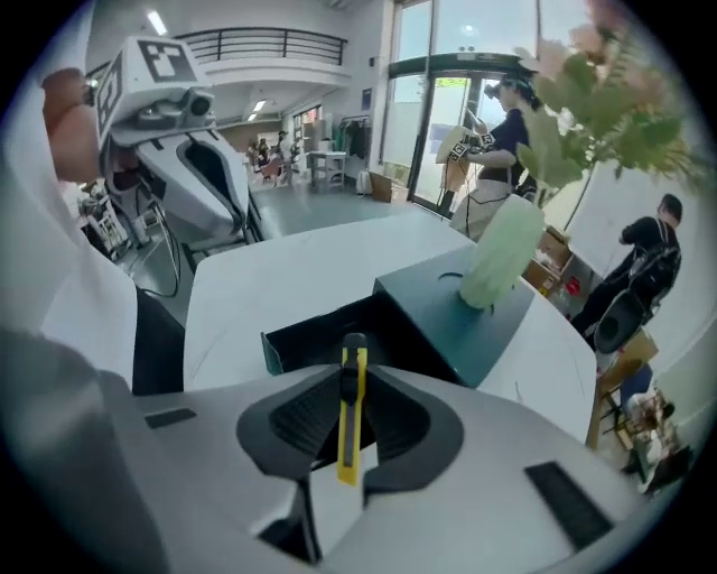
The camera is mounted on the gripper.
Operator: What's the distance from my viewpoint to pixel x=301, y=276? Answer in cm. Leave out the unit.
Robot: 29.6
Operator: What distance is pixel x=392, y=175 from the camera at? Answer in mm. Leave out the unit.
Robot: 3189
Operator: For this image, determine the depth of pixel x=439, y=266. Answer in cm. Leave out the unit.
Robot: 23.6
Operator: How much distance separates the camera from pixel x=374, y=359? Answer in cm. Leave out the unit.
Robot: 19.5
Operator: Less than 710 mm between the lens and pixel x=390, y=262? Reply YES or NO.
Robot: YES
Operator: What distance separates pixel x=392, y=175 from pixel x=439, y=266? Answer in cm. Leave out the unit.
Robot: 375.8
